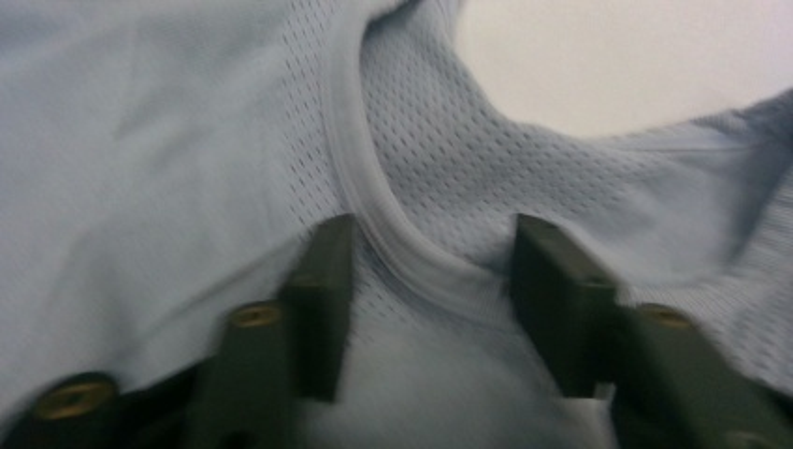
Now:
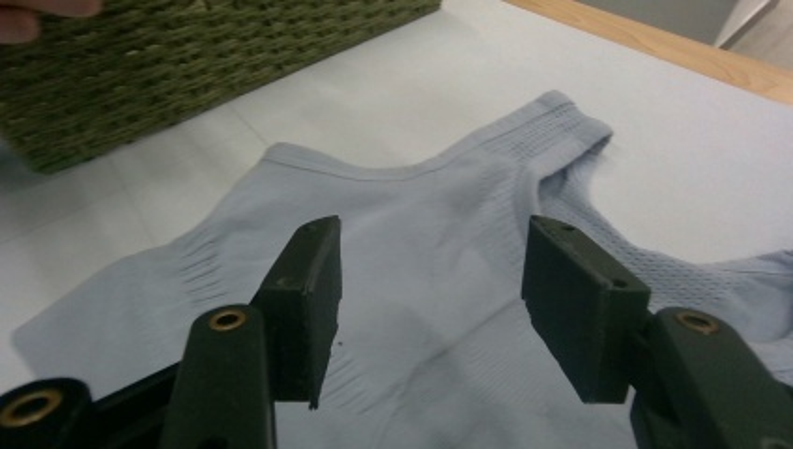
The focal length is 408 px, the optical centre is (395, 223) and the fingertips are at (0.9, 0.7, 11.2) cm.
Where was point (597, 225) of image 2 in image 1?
[451, 77]
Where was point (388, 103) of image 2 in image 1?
out of view
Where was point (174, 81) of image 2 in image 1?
out of view
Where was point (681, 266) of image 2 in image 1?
[573, 147]
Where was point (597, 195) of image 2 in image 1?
[468, 23]
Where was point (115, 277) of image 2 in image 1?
out of view
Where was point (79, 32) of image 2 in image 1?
out of view
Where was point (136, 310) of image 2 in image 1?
out of view
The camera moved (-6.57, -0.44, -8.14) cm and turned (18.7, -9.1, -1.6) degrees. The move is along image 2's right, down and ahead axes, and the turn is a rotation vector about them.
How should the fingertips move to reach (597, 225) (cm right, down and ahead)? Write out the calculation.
Match in image 1: (451, 77)
Lens distortion: small
Corrected for the turn = (451, 77) rotated by (-18.7, 9.1, 1.6) degrees = (516, 216)
Shift in x = 516 − 597 = -81 px
Pixels from centre = 516 − 395 = 121 px
Depth = (focal length × move right − pixels from centre × move ahead) / shift = (408 × (-6.57) − 121 × (-8.14)) / (-81) = (-2680.56 − (-984.94)) / (-81) = -1695.62 / (-81) = 20.9 cm
Right of the camera = (x − centre x) × depth / focal length = (597 − 395) × 20.9 / 408 = 10.3 cm
Down from the camera = (y − centre y) × depth / focal length = (225 − 223) × 20.9 / 408 = 0.1 cm
Offset = (right, down, depth) − fingertips = (10.3, 0.1, 20.9) − (0.9, 0.7, 11.2) = (9.4, -0.6, 9.7) cm
Between the fingers? no
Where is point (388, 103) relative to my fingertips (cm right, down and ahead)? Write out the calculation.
Match in image 1: out of view, so can't triangulate
Depth by eye ≈ 31.1 cm
Right of the camera = (x − centre x) × depth / focal length = (388 − 395) × 31.1 / 408 = -0.5 cm
Down from the camera = (y − centre y) × depth / focal length = (103 − 223) × 31.1 / 408 = -9.1 cm
Offset = (right, down, depth) − fingertips = (-0.5, -9.1, 31.1) − (0.9, 0.7, 11.2) = (-1.4, -9.8, 19.9) cm
Between the fingers? no
